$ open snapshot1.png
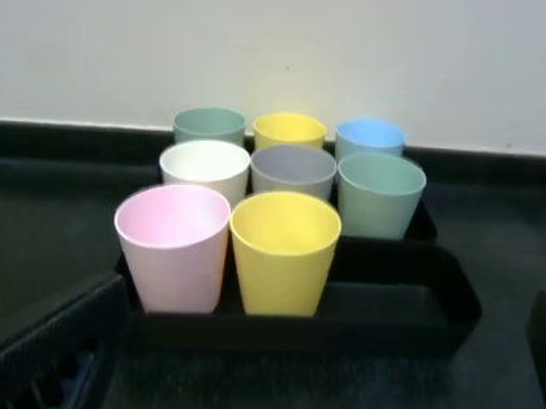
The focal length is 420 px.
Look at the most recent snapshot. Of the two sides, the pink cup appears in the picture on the left.
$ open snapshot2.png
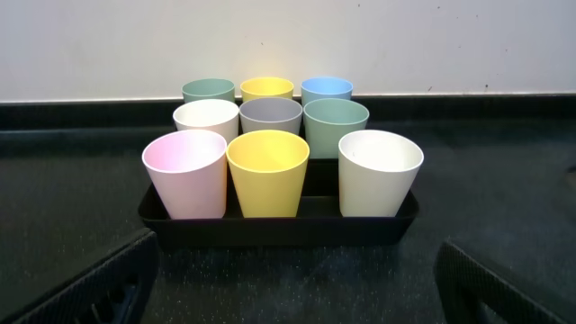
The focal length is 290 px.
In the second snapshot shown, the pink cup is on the left.
